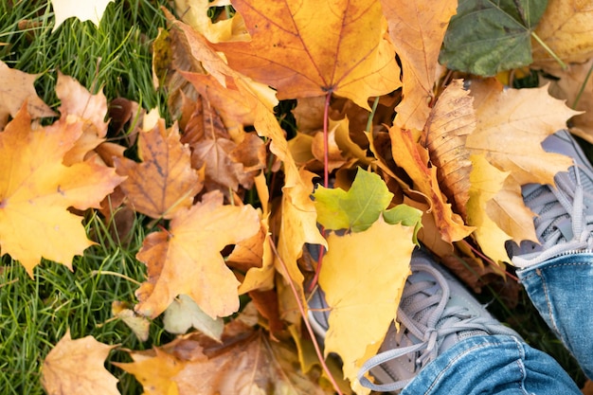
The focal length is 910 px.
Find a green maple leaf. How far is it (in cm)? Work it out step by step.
Pixel: (352, 203)
Edge pixels: (317, 216), (388, 190)
Size in the image = √((388 - 317)² + (216 - 190)²) = 76 px
Actual size ≈ 5.5 cm
Distance = focal length × actual size / size in the image = 910 × 5.5 / 76 = 65.9 cm
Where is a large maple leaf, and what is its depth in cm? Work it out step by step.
Pixel: (278, 146)
Edge pixels: (185, 24), (298, 319)
Size in the image = √((298 - 185)² + (319 - 24)²) = 316 px
Actual size ≈ 22.6 cm
Distance = focal length × actual size / size in the image = 910 × 22.6 / 316 = 65.1 cm
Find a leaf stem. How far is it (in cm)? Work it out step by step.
Pixel: (326, 140)
Edge pixels: (326, 187), (328, 92)
Size in the image = √((328 - 326)² + (187 - 92)²) = 95 px
Actual size ≈ 7.1 cm
Distance = focal length × actual size / size in the image = 910 × 7.1 / 95 = 68.0 cm
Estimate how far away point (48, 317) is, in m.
0.753
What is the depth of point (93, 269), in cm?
75.6
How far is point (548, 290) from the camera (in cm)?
72.2
